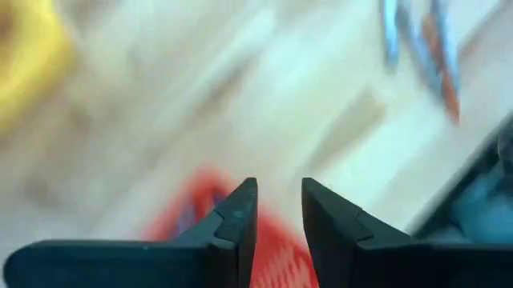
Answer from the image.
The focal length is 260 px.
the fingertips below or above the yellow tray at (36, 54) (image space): below
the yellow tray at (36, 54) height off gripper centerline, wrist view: up by 54 mm
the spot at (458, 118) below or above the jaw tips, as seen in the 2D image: above
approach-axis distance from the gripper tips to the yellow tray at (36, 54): 87 mm
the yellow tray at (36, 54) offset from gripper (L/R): left by 160 mm
